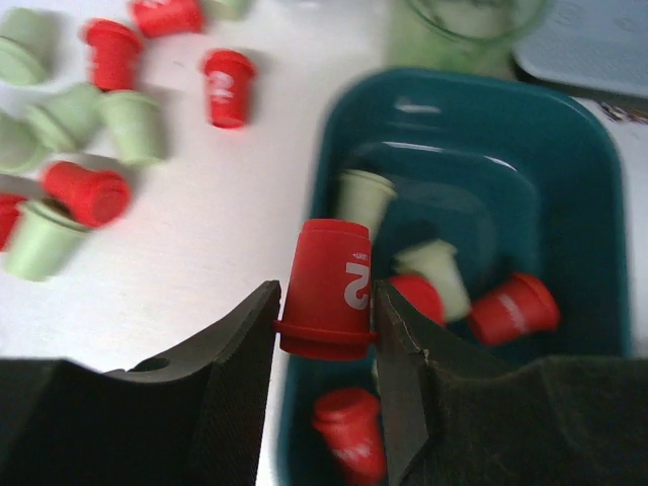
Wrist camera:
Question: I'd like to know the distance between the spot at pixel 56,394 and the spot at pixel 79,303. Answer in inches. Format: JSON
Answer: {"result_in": 9.7}

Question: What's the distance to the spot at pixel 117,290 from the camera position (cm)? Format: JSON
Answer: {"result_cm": 24.4}

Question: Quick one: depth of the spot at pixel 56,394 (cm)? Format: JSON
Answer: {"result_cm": 3.3}

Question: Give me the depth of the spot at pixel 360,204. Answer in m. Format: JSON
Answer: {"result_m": 0.233}

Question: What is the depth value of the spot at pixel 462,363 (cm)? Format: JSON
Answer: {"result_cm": 7.3}

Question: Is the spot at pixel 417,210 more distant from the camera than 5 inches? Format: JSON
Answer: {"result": true}

